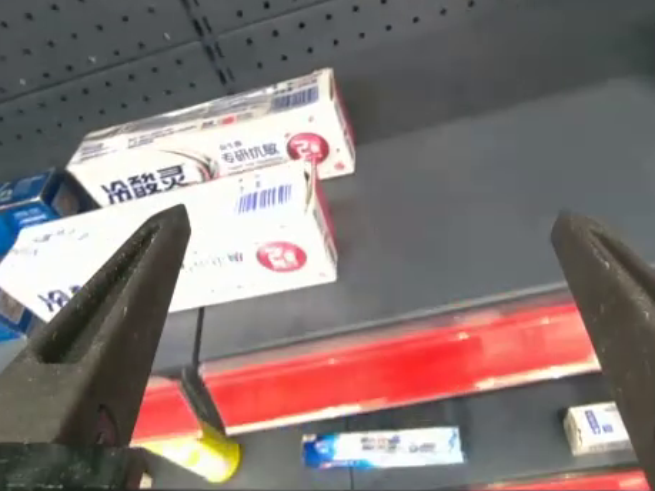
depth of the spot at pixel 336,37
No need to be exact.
0.43 metres
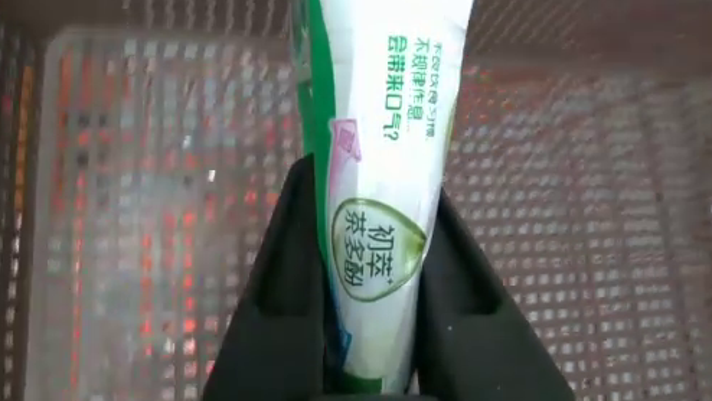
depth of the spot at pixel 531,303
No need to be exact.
0.30 metres
